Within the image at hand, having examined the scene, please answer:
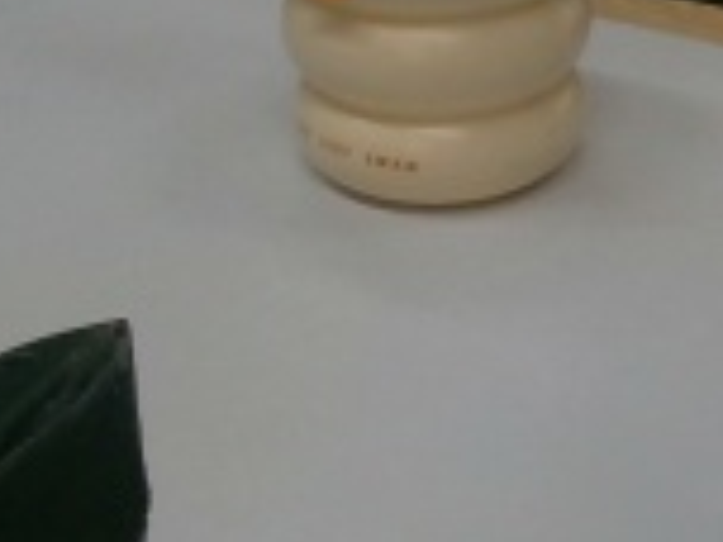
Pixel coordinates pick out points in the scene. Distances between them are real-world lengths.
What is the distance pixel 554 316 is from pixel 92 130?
0.682 ft

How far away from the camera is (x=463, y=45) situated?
0.309 metres

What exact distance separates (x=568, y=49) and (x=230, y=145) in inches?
5.28

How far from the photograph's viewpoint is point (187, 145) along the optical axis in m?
0.396

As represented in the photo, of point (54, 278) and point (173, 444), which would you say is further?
point (54, 278)

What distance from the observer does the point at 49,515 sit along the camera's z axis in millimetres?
77

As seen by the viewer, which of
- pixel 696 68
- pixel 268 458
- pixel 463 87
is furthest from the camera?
pixel 696 68

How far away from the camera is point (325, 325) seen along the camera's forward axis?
0.296m

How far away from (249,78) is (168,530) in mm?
250

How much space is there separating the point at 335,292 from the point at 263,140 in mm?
106

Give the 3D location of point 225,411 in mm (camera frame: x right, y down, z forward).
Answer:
(-34, 36, 270)

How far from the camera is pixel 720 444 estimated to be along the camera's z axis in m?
0.243

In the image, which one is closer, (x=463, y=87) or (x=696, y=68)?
(x=463, y=87)

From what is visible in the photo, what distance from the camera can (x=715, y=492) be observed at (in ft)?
0.754

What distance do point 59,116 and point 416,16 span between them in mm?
180

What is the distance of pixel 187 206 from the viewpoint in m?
0.358

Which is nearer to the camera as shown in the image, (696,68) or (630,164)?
(630,164)

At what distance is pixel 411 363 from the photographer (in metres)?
0.279

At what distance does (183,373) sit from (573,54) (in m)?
0.158

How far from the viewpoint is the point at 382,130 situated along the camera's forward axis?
0.329m

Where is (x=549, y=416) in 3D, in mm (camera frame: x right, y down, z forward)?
(48, 37, 257)

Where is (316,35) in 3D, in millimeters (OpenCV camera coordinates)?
(-13, -72, 324)

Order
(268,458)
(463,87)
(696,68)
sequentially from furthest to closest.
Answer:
1. (696,68)
2. (463,87)
3. (268,458)
